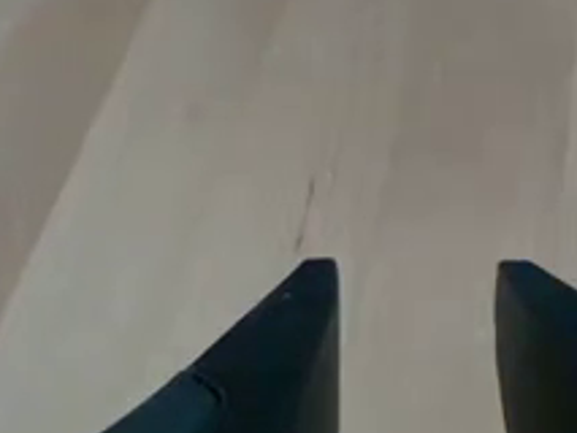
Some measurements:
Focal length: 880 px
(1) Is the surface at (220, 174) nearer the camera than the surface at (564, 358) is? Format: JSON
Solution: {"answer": false}
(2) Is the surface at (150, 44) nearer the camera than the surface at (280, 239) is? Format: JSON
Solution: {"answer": false}
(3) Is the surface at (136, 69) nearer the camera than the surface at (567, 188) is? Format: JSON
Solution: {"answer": false}
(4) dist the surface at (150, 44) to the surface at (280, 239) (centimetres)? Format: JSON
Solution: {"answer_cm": 9.1}
